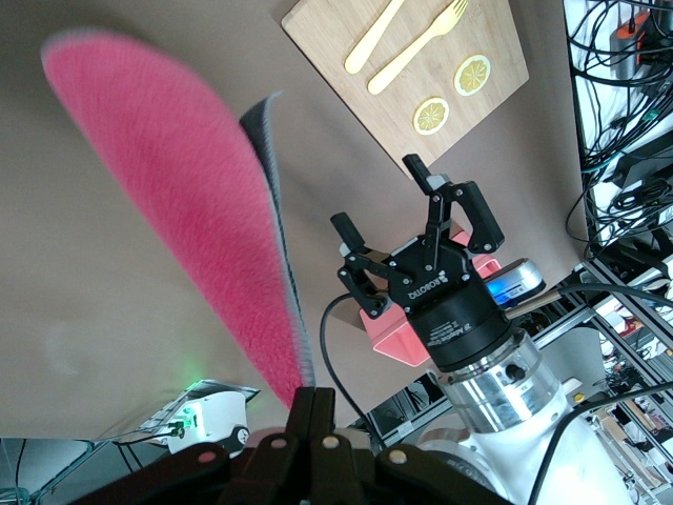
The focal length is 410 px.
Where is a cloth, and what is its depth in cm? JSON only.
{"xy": [178, 200], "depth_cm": 19.9}
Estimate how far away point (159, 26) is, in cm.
40.8
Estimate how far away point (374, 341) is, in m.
0.782
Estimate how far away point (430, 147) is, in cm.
65.7
